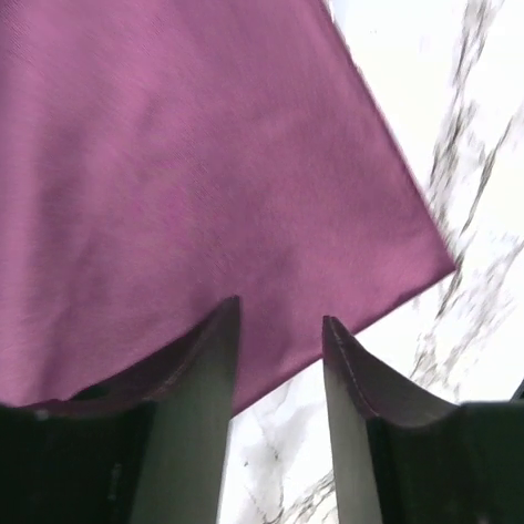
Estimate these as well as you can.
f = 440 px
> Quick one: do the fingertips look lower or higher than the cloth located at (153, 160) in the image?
Lower
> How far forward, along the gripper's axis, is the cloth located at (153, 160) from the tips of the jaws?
4.1cm
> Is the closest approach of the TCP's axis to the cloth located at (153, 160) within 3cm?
No
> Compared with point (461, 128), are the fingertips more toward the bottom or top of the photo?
Bottom
